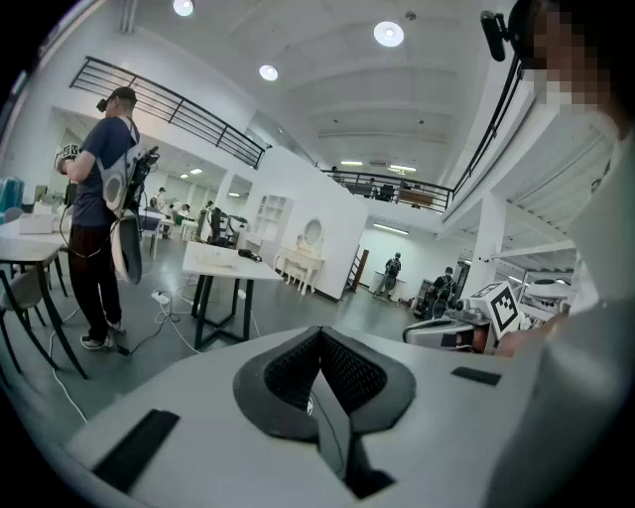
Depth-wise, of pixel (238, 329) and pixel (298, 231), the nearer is pixel (238, 329).
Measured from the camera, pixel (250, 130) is 5.64 meters away.
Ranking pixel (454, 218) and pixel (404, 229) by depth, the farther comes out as pixel (404, 229).
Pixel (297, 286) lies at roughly 3.33 meters from the camera.
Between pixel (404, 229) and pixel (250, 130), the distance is 8.18 meters.
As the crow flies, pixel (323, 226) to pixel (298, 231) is 0.70 meters.
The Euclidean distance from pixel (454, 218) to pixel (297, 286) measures 3.83 meters.
